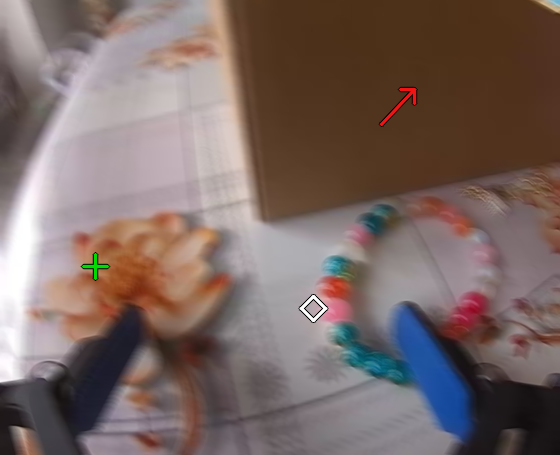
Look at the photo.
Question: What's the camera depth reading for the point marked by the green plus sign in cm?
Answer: 12.6

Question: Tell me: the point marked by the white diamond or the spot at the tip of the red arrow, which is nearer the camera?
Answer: spot at the tip of the red arrow

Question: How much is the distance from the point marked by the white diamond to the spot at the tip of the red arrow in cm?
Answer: 9.4

